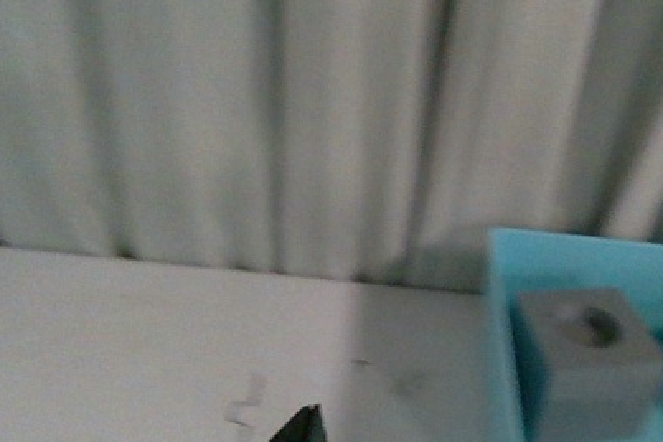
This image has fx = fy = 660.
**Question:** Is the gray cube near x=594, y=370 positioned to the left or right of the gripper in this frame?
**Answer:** Right

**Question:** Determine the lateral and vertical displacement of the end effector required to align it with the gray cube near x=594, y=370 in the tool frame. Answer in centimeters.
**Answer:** Right 10.6 cm / down 21.1 cm

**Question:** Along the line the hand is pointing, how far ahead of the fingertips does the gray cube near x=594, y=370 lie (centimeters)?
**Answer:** 27.6 cm

